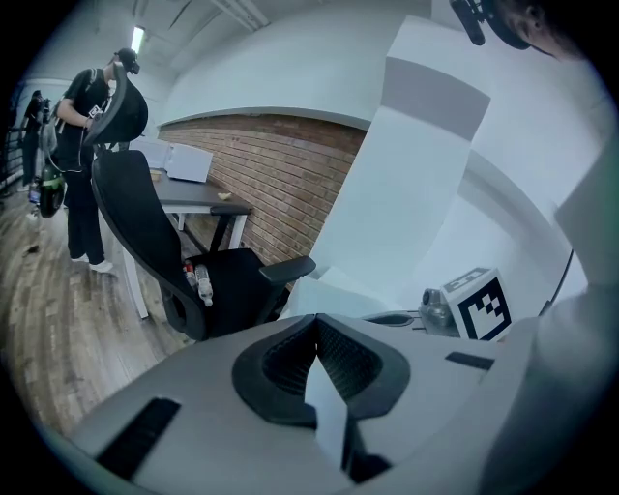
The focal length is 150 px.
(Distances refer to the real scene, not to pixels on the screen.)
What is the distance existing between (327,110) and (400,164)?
1.549 ft

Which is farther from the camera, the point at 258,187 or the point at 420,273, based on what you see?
the point at 258,187

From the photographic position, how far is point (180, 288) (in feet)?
1.02

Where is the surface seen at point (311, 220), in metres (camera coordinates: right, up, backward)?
(0.003, 0.136, -0.844)

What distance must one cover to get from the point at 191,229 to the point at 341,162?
178.7cm

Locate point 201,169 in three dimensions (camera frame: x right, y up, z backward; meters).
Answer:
(-0.852, 0.581, -0.907)

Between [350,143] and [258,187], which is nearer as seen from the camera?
[350,143]

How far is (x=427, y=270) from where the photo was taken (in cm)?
46.3

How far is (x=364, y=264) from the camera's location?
1.838 feet

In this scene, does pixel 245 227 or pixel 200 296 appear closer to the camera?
pixel 200 296

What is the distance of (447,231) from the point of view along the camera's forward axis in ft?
1.38

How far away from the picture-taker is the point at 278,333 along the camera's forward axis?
7.5 centimetres

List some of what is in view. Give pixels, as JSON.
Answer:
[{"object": "person", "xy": [79, 148]}]

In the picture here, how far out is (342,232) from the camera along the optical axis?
0.58m

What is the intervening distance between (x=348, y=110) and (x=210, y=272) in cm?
106.0

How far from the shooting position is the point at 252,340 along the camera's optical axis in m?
0.07

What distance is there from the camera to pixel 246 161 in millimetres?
999

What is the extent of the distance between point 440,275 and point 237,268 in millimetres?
988
